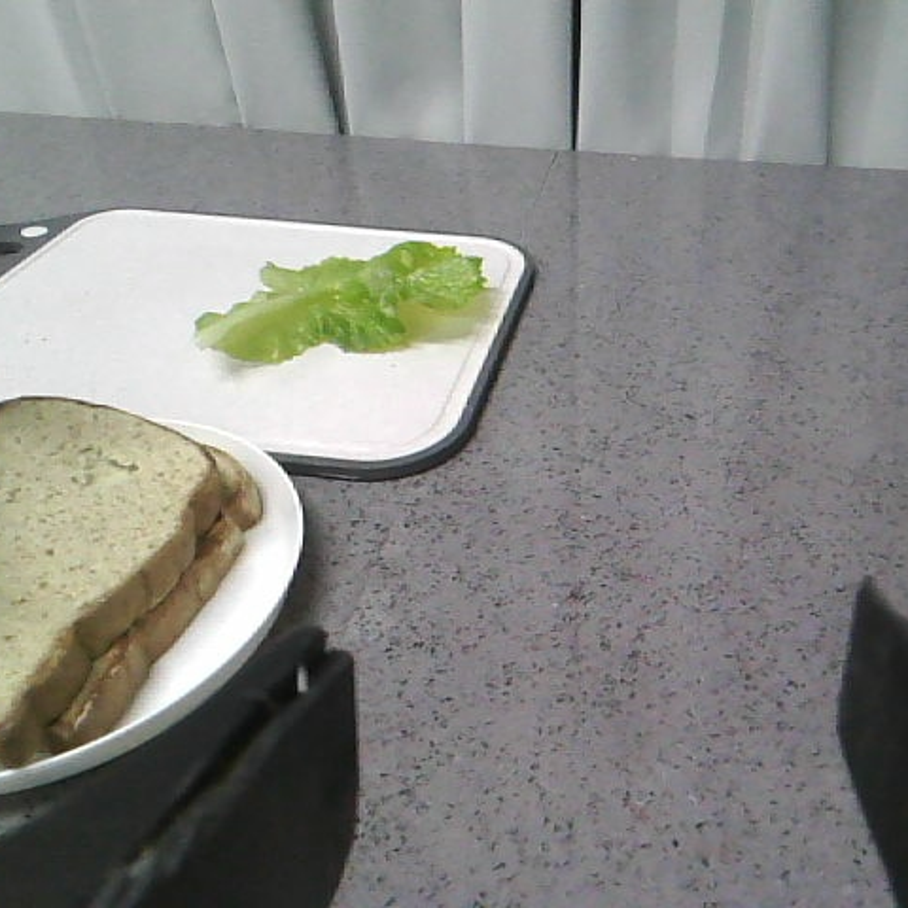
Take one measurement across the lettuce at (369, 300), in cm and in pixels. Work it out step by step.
Actual span ≈ 15.0 cm
Endpoints: (196, 327), (484, 283)
Apparent span = √((484 − 196)² + (327 − 283)²) = 291 px
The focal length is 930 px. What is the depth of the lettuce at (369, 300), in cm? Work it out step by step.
Depth = focal length × actual span / apparent span = 930 × 15.0 / 291 = 47.9 cm
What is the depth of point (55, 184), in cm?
68.3
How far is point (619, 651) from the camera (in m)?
0.343
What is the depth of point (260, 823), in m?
0.088
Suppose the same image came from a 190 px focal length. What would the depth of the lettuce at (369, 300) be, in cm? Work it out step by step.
Depth = focal length × actual span / apparent span = 190 × 15.0 / 291 = 9.8 cm
